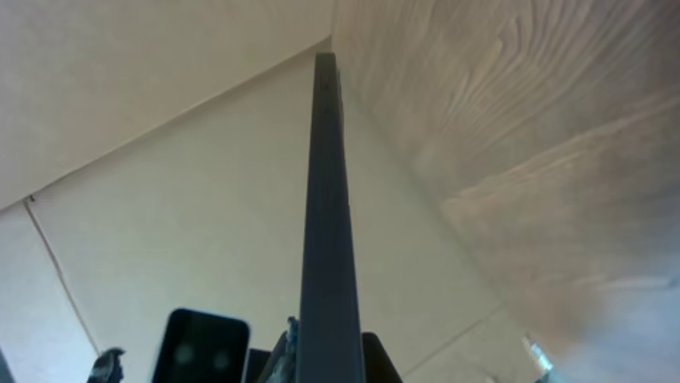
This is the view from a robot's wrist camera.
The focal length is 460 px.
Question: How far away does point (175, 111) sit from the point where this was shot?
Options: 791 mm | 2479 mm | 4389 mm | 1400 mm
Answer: 791 mm

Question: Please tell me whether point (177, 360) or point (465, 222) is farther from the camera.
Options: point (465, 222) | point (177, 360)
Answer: point (465, 222)

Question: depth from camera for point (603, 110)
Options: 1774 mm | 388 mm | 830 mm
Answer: 388 mm

